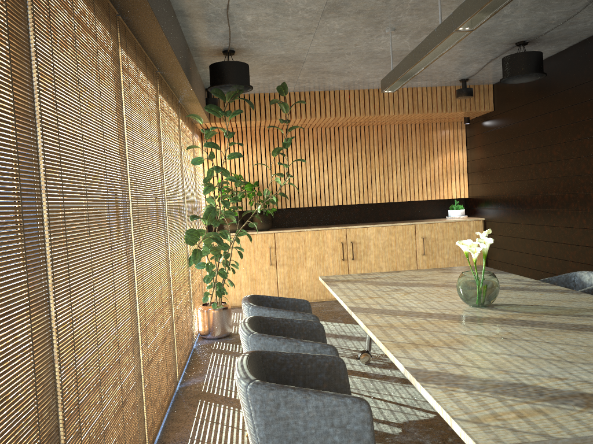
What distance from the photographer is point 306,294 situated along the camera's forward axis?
29.0ft

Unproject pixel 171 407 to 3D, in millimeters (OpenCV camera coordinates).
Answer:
(-1103, 1638, 4517)

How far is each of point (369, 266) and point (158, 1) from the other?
6156 mm

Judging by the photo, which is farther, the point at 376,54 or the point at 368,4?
the point at 376,54

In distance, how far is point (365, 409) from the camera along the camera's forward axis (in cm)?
235

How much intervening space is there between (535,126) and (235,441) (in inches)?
235

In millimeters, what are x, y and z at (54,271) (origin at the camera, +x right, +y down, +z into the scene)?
(-986, 202, 2090)

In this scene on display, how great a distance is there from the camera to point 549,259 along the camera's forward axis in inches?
280

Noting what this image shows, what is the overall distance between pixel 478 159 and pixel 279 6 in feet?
18.9

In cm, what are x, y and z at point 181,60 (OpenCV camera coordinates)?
(-108, -152, 484)

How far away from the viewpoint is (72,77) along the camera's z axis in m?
2.45

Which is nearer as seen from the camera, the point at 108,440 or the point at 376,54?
the point at 108,440

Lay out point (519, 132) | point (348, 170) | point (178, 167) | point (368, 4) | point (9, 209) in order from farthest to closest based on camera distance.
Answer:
point (348, 170) → point (519, 132) → point (178, 167) → point (368, 4) → point (9, 209)

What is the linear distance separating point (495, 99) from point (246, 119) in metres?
4.06

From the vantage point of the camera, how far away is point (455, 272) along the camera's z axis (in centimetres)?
529

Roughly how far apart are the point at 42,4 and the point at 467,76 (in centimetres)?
679

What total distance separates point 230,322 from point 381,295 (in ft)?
10.2

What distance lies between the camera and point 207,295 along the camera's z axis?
696 cm

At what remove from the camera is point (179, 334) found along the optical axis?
5.27 metres

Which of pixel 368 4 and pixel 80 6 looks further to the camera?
pixel 368 4

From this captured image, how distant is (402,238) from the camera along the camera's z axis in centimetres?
894

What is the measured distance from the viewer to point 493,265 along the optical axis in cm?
883

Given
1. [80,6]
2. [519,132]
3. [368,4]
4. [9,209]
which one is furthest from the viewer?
[519,132]
